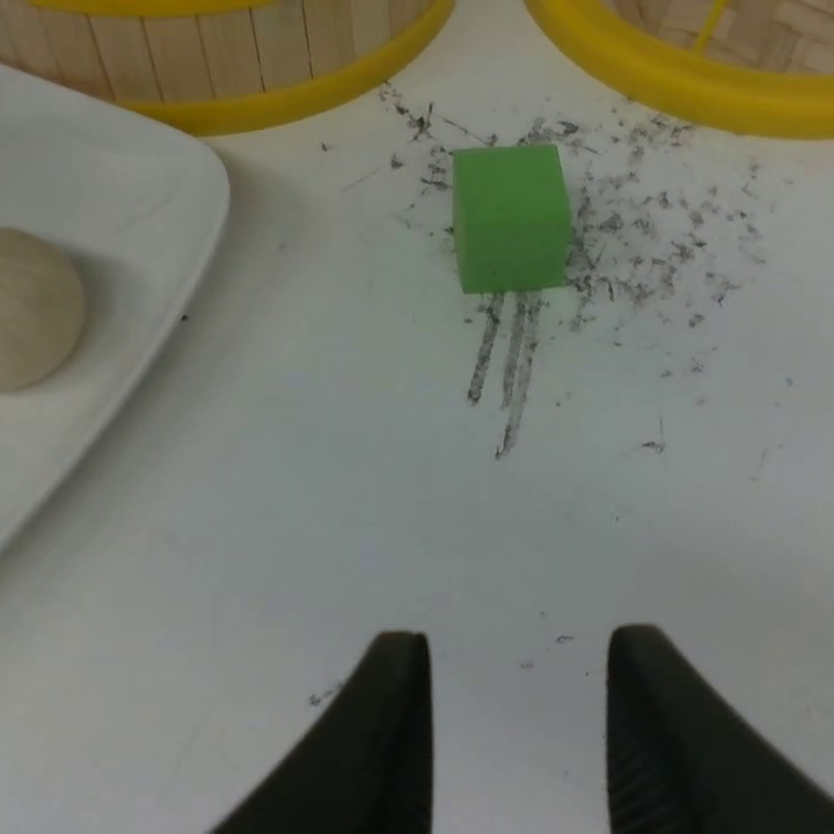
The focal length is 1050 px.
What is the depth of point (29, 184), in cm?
36.8
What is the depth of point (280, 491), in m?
0.314
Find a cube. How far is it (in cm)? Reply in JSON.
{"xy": [511, 200], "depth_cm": 33.3}
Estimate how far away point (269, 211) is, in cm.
37.3
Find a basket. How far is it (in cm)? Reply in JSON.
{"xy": [222, 65], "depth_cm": 36.9}
